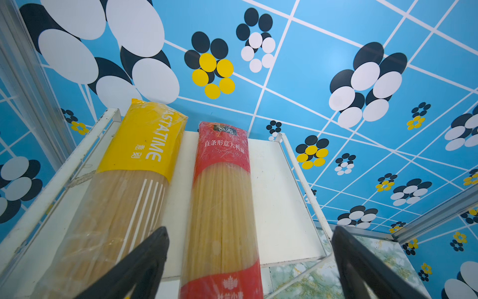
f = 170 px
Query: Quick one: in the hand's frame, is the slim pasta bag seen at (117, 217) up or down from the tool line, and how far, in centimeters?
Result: 2.8 centimeters down
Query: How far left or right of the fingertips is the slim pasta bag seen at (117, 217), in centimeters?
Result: 10.8 centimeters to the left
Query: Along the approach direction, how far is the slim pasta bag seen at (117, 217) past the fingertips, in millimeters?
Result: 35 millimeters
